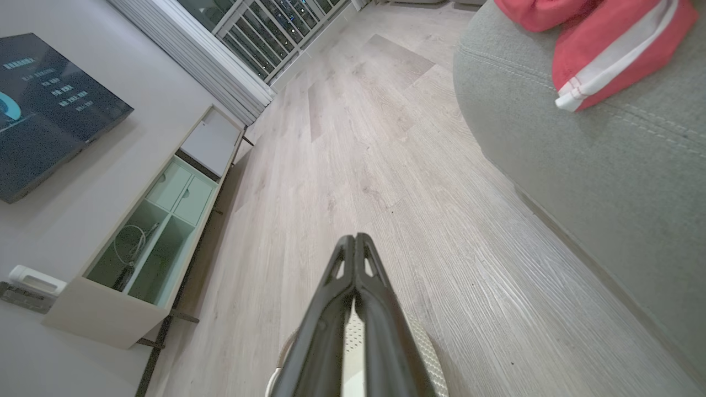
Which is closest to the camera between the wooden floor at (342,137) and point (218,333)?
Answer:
Point (218,333).
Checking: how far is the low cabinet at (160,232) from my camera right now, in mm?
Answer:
Approx. 1413 mm.
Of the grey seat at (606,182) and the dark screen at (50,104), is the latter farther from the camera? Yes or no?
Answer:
Yes.
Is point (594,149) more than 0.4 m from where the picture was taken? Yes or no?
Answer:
No.
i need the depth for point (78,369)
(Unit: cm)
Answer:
Approx. 114.3 cm.
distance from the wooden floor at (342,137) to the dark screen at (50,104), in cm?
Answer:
Approx. 181.4 cm.
